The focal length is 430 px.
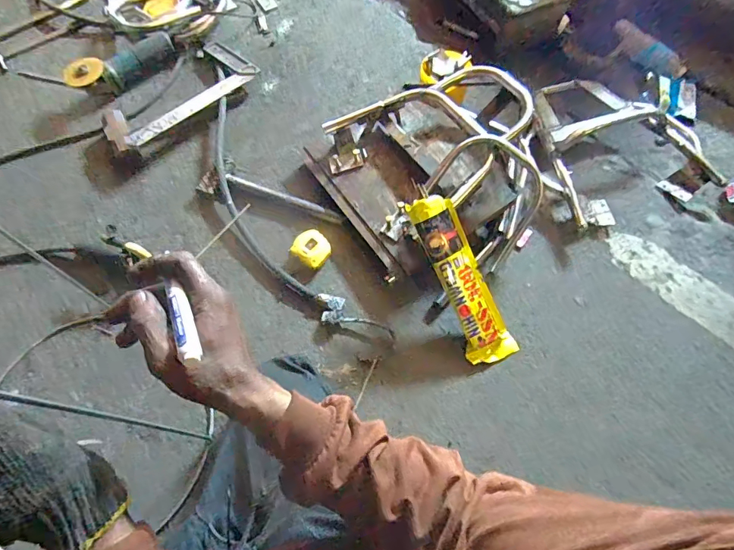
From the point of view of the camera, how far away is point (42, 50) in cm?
111.1

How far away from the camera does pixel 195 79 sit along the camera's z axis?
3.564ft

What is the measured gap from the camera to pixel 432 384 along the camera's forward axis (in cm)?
77.7

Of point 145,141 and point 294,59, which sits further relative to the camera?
point 294,59

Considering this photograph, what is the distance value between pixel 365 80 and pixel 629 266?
2.386ft

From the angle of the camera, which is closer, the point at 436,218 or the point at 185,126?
the point at 436,218

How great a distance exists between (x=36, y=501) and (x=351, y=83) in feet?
3.39

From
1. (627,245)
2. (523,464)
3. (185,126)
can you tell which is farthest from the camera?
(185,126)

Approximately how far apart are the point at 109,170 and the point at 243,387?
836 millimetres

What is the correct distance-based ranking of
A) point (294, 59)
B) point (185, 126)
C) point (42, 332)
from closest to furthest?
point (42, 332) < point (185, 126) < point (294, 59)

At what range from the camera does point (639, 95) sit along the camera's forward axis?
1144mm

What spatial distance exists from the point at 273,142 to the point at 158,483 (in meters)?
0.73

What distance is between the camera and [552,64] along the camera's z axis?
3.739 feet

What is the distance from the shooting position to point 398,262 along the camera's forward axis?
83.5cm

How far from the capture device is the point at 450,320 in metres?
0.82

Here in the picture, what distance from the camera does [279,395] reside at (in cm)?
33.6

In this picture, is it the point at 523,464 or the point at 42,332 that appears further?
the point at 42,332

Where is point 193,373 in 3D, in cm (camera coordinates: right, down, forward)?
(-12.4, 7.0, 30.7)

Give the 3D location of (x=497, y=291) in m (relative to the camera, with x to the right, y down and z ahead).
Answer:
(0.248, 0.031, 0.841)

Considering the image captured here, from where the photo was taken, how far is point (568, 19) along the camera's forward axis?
1.16 meters

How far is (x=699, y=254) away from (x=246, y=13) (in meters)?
1.23

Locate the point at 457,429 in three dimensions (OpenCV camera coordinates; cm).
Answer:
(15.4, 26.5, 74.8)

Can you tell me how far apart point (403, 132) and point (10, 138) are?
0.92 m
